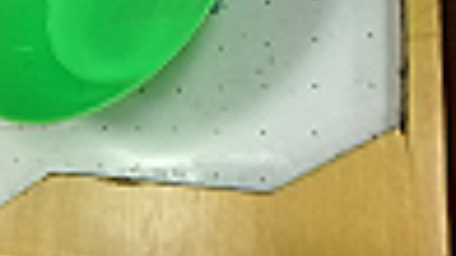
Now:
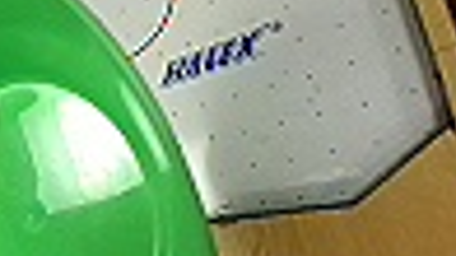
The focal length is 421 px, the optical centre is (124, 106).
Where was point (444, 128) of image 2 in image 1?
[392, 128]
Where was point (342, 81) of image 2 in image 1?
[299, 56]
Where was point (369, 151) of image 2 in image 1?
[304, 140]
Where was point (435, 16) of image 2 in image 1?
out of view
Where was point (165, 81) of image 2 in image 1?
hidden
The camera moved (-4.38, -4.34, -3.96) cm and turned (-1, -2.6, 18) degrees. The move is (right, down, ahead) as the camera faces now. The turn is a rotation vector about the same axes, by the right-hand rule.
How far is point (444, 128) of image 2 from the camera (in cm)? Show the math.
In image 1: (392, 128)
Lens distortion: small
Corrected for the turn = (392, 128) rotated by (1, 2.6, -18) degrees = (412, 32)
Disparity in y = 32 - 128 = -96 px
Pixels from centre = 32 - 106 = -74 px
Depth = (focal length * move down - pixels from centre * move ahead) / disparity = (421 * (-4.34) - (-74) * (-3.96)) / (-96) = (-1827.14 - 293.04) / (-96) = -2120.18 / (-96) = 22.1 cm
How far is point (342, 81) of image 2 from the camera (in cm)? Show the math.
In image 1: (299, 56)
Lens distortion: small
Corrected for the turn = (299, 56) rotated by (1, 2.6, -18) degrees = (296, -8)
Disparity in y = -8 - 81 = -89 px
Pixels from centre = -8 - 106 = -114 px
Depth = (focal length * move down - pixels from centre * move ahead) / disparity = (421 * (-4.34) - (-114) * (-3.96)) / (-89) = (-1827.14 - 451.44) / (-89) = -2278.58 / (-89) = 25.6 cm
